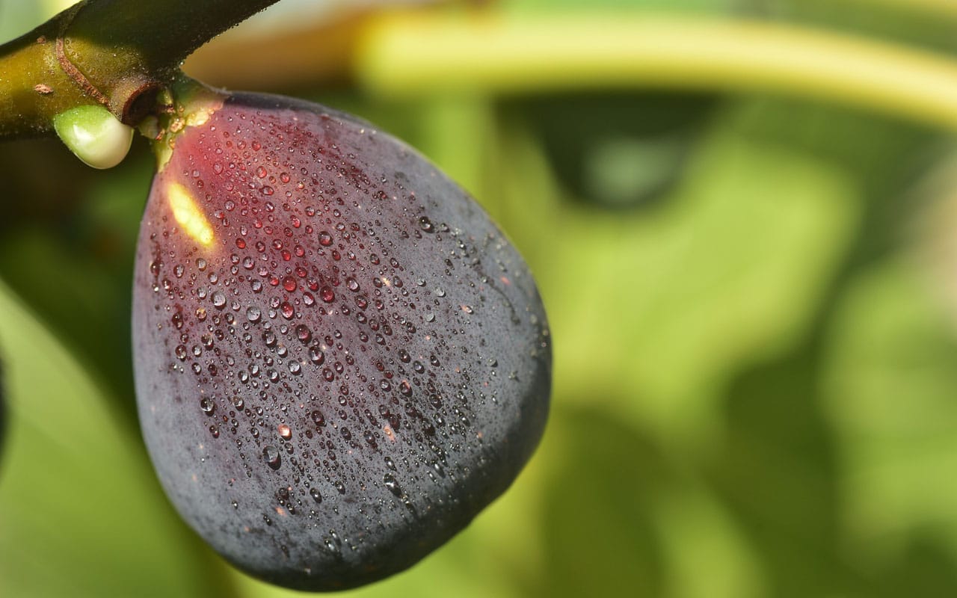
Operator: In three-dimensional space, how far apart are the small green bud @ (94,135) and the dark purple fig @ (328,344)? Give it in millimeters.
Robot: 30 millimeters
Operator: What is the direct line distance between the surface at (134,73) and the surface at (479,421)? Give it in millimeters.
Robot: 49 millimeters
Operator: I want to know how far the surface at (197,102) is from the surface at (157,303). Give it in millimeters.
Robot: 21 millimeters
